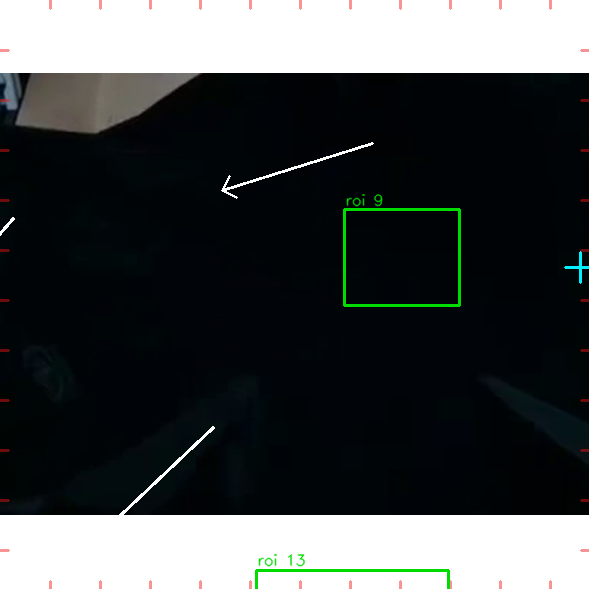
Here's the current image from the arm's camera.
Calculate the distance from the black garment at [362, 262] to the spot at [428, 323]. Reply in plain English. It comes to 0.048 meters.
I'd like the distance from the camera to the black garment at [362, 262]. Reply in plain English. Somewhere near 0.262 meters.
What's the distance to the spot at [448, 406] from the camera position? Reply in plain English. The camera is 0.223 meters from the spot at [448, 406].
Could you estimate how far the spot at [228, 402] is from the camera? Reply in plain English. Maybe 0.089 meters.
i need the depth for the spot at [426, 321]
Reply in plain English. Its depth is about 0.247 meters.
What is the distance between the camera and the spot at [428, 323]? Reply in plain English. Looks like 0.247 meters.
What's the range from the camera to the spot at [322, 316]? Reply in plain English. It's roughly 0.248 meters from the lens.
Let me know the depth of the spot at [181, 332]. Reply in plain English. I'd say 0.242 meters.
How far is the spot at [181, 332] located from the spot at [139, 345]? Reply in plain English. Just about 0.020 meters.
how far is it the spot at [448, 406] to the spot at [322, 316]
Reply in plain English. Roughly 0.075 meters.
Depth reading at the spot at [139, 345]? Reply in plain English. Maybe 0.238 meters.
